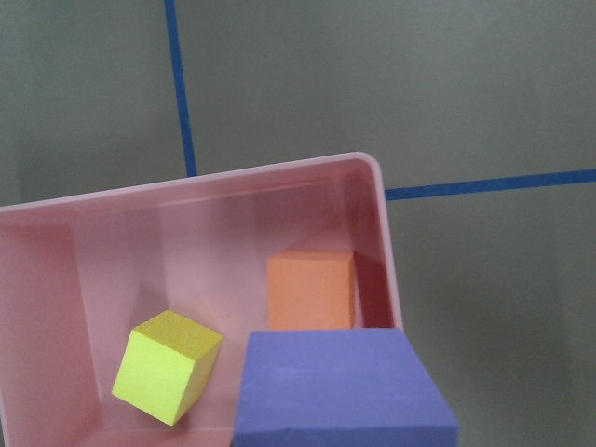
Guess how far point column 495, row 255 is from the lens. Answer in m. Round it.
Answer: 0.34 meters
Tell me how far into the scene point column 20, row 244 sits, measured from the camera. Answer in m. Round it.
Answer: 0.35 meters
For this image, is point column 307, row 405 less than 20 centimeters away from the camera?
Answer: Yep
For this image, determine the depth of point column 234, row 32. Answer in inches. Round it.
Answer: 15 inches
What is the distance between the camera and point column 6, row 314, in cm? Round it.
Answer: 33 centimeters
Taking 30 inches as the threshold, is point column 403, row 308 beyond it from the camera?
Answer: Nope
